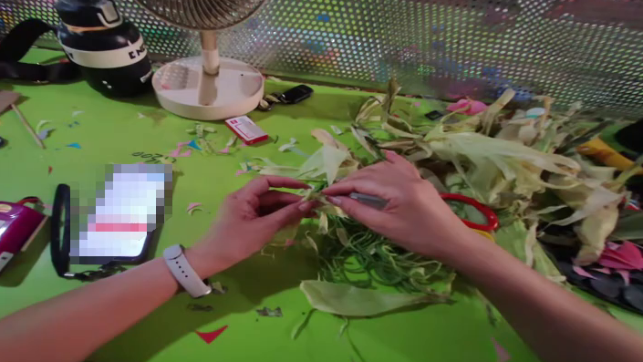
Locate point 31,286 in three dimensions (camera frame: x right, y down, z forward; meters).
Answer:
(-0.292, 0.142, 0.233)

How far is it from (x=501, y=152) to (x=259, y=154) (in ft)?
0.997

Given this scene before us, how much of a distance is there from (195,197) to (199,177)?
4.2cm

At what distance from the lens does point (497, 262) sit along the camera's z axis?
24.7cm

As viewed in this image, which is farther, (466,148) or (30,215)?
(466,148)

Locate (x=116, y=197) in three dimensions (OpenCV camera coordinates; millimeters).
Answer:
(-289, 31, 353)

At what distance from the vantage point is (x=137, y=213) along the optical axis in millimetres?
367

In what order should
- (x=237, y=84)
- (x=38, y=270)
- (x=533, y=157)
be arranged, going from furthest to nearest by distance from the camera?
(x=237, y=84) → (x=533, y=157) → (x=38, y=270)

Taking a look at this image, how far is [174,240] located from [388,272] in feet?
0.817

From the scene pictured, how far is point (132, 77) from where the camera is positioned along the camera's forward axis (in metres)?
0.404

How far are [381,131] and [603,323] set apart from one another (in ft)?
1.213

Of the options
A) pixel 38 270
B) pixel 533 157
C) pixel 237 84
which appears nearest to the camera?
pixel 38 270

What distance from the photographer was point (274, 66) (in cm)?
55.2

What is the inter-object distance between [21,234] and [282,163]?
13.11 inches

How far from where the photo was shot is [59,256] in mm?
256

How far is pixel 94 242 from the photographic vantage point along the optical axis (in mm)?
277

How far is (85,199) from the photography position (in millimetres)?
321

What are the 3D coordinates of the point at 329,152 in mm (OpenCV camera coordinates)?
(7, -52, 404)

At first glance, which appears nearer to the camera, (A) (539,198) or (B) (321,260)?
(B) (321,260)

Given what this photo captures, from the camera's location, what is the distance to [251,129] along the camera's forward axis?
0.432 m

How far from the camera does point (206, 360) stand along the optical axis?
0.791 ft

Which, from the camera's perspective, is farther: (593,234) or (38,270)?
(593,234)

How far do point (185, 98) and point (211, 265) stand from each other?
0.354m
